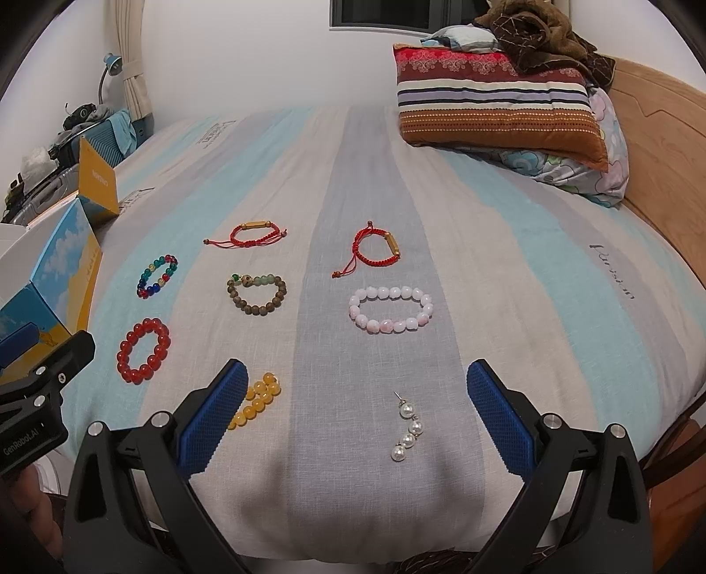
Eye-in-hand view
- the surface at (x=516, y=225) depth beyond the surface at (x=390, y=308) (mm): 130
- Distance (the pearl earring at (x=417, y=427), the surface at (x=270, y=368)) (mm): 127
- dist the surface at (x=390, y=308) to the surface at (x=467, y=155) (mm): 681
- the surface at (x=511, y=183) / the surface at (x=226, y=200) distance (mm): 645
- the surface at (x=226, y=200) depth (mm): 428
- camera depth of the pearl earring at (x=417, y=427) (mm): 179
